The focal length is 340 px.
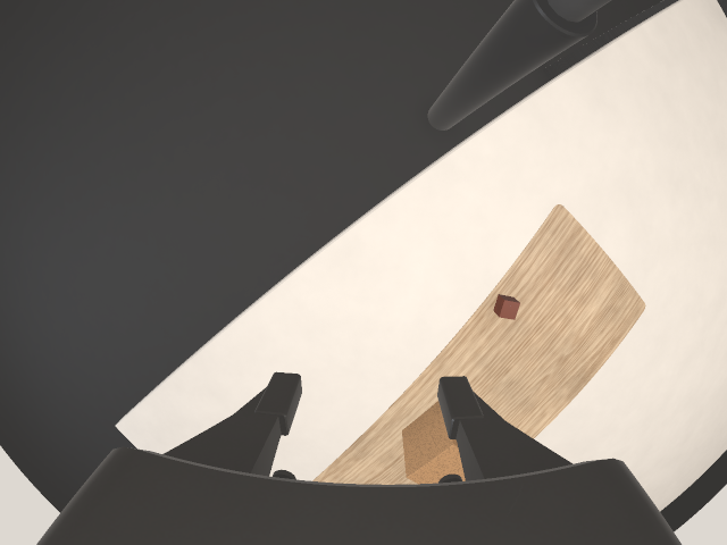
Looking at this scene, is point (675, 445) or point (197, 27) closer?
point (675, 445)

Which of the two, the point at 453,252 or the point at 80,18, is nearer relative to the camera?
the point at 453,252

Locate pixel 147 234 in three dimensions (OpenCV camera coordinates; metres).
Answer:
(-0.822, -0.145, 1.089)

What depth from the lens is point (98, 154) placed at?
100.9 cm

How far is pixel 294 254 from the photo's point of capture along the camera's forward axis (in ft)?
3.58

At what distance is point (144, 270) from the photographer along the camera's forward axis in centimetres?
112.7

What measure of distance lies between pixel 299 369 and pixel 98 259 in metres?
1.31

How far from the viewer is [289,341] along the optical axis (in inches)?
14.33

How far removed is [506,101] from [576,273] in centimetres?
85.4

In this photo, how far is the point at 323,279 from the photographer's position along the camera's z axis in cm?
34.4

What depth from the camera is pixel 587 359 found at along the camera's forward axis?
0.36 m

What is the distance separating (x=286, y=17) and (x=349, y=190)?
25.69 inches

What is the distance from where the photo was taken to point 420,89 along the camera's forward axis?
94.0cm

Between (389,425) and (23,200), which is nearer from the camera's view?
(389,425)

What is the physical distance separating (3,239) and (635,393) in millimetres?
2614

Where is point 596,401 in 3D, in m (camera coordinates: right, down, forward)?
(0.338, 0.186, 0.379)

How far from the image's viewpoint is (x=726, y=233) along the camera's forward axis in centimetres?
30.5
